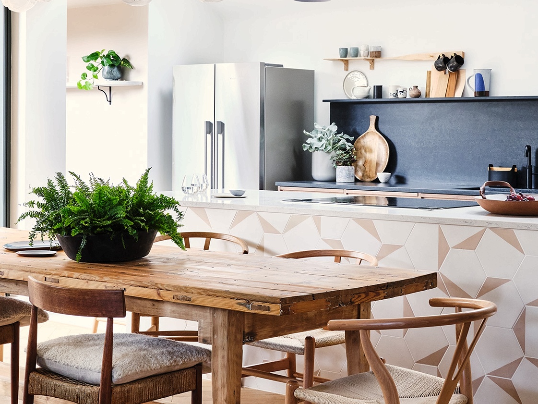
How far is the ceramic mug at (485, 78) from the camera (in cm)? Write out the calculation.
Edge pixels: (466, 82), (490, 82)
Real size ≈ 17.5 cm
Size in pixels = 490 − 466 = 24 px
Focal length ≈ 800 px
Distance = focal length × real size ÷ size in pixels = 800 × 17.5 ÷ 24 = 583.3 cm
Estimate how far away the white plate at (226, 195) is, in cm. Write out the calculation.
Edge pixels: (211, 195), (246, 195)
Real size ≈ 18.7 cm
Size in pixels = 246 − 211 = 35 px
Distance = focal length × real size ÷ size in pixels = 800 × 18.7 ÷ 35 = 427.4 cm
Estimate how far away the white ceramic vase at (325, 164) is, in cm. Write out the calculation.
Edge pixels: (322, 151), (322, 181)
Real size ≈ 23.9 cm
Size in pixels = 181 − 151 = 30 px
Distance = focal length × real size ÷ size in pixels = 800 × 23.9 ÷ 30 = 637.3 cm
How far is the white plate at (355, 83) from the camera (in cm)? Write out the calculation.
Edge pixels: (356, 70), (356, 98)
Real size ≈ 23.0 cm
Size in pixels = 98 − 70 = 28 px
Distance = focal length × real size ÷ size in pixels = 800 × 23.0 ÷ 28 = 657.1 cm
